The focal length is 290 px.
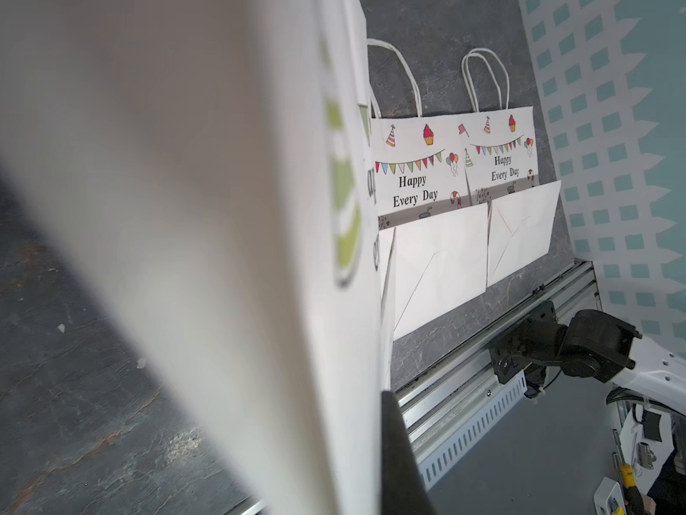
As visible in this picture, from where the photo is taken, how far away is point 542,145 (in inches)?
22.34

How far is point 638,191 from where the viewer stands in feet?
1.730

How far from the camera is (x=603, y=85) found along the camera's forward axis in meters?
0.535

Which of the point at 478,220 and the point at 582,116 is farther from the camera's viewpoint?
the point at 582,116

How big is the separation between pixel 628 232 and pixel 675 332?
21.2 cm

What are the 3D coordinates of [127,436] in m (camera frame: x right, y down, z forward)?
(-0.177, 0.139, 0.263)

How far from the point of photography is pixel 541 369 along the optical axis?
0.507 metres

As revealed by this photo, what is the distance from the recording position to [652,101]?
1.570 ft

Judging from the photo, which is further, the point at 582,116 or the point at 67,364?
the point at 582,116

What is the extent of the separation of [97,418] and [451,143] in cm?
49.9

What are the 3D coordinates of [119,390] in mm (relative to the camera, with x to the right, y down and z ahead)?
(-184, 103, 262)

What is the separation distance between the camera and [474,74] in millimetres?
483

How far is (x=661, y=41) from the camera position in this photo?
1.473 feet

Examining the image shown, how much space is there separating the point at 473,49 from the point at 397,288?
42.2 cm

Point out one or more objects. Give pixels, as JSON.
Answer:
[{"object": "bag", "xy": [245, 223]}]

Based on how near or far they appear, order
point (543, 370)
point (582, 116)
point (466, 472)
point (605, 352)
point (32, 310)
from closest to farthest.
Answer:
point (32, 310)
point (605, 352)
point (466, 472)
point (543, 370)
point (582, 116)

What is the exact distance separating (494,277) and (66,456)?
0.528m

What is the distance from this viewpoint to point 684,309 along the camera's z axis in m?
0.511
